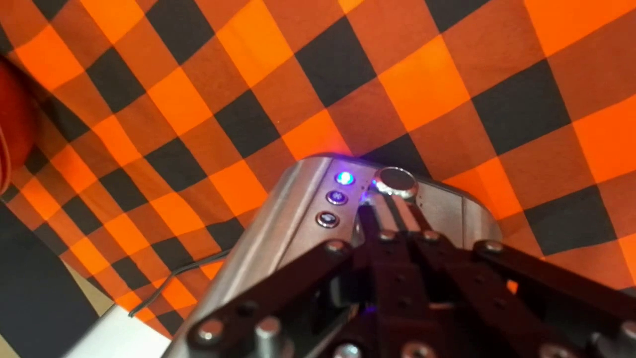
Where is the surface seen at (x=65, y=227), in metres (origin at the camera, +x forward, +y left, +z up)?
(0.400, 0.278, -0.052)

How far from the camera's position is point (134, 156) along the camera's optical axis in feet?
1.033

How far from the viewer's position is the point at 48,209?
39.4 centimetres

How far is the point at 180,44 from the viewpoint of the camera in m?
0.251

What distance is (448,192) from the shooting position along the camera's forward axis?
222 millimetres

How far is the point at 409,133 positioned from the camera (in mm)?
231

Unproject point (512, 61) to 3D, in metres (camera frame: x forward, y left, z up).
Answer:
(0.196, -0.104, 0.064)

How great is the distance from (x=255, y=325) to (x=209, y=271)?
0.940ft

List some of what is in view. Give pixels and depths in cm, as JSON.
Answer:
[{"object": "table", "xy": [372, 99], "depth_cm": 22.8}, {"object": "round knob", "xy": [397, 180], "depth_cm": 20.3}]

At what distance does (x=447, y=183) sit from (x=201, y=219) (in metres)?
0.211

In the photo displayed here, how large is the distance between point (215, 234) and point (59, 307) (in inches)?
24.32

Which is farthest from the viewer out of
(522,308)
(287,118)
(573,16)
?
(287,118)

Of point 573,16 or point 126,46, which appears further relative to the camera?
point 126,46

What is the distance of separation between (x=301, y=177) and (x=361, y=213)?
6.6cm

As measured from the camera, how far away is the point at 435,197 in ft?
0.708

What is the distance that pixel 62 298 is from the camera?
0.736 m

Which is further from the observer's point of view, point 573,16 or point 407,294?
point 573,16

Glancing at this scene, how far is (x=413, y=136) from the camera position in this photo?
23.2 centimetres
